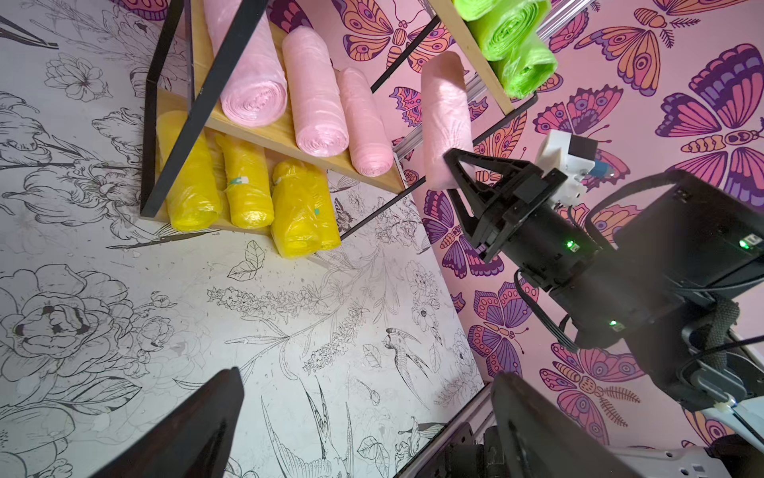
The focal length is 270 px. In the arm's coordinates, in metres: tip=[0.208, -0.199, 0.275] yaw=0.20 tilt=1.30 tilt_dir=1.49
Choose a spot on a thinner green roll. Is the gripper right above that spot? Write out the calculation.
Thinner green roll: at (526, 68)
Where the gripper would land: (161, 444)
Gap right in the picture ≈ 0.125 m
Gap up in the picture ≈ 0.292 m
Picture right, in the arm's axes = (cos(yaw), sin(yaw)) = (cos(0.20), sin(0.20)) = (0.980, 0.199)
Picture up, in the arm's axes = (-sin(yaw), cos(yaw)) = (-0.199, 0.980)
Move = gap right × picture right + gap up × picture up = 0.125 × (0.980, 0.199) + 0.292 × (-0.199, 0.980) = (0.064, 0.311) m
Goal = tip + move = (0.208, -0.199) + (0.064, 0.311) = (0.272, 0.112) m
Distance to move = √(0.064² + 0.311²) = 0.318 m
Lined up (within 0.02 m)? 0.318 ≥ 0.02, so no
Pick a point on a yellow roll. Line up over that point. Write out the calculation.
Yellow roll: at (248, 191)
Where the gripper would land: (161, 444)
Gap right in the picture ≈ -0.025 m (measured in the arm's xy plane; from this camera angle, the point appears right of the landing spot)
Gap up in the picture ≈ 0.251 m
Picture right, in the arm's axes = (cos(yaw), sin(yaw)) = (cos(0.20), sin(0.20)) = (0.980, 0.199)
Picture up, in the arm's axes = (-sin(yaw), cos(yaw)) = (-0.199, 0.980)
Move = gap right × picture right + gap up × picture up = -0.025 × (0.980, 0.199) + 0.251 × (-0.199, 0.980) = (-0.074, 0.241) m
Goal = tip + move = (0.208, -0.199) + (-0.074, 0.241) = (0.134, 0.042) m
Distance to move = √((-0.074)² + 0.241²) = 0.252 m
Lined up already (within 0.02 m)? 0.252 ≥ 0.02, so no
